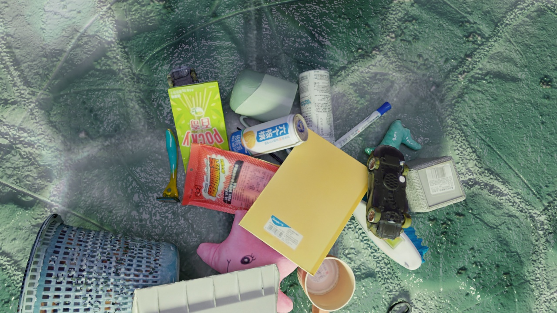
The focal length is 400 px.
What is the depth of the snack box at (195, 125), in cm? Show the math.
Endpoints: (169, 88), (185, 170)
Actual size ≈ 14.9 cm
Size in the image = √((185 - 169)² + (170 - 88)²) = 84 px
Depth = focal length × actual size / size in the image = 400 × 14.9 / 84 = 71.0 cm
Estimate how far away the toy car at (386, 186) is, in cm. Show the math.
Endpoints: (389, 145), (388, 239)
Actual size ≈ 15.4 cm
Size in the image = √((389 - 388)² + (239 - 145)²) = 94 px
Depth = focal length × actual size / size in the image = 400 × 15.4 / 94 = 65.5 cm
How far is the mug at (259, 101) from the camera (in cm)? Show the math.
Endpoints: (230, 93), (290, 111)
Actual size ≈ 11.3 cm
Size in the image = √((290 - 230)² + (111 - 93)²) = 63 px
Depth = focal length × actual size / size in the image = 400 × 11.3 / 63 = 71.7 cm
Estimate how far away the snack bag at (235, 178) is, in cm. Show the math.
Endpoints: (189, 154), (278, 169)
Actual size ≈ 15.7 cm
Size in the image = √((278 - 189)² + (169 - 154)²) = 90 px
Depth = focal length × actual size / size in the image = 400 × 15.7 / 90 = 69.8 cm
